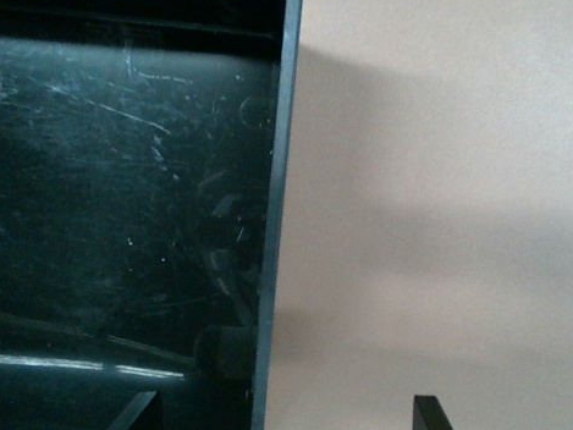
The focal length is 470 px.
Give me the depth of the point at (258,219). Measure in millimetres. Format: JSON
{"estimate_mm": 226}
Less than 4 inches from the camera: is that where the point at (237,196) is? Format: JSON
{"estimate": false}
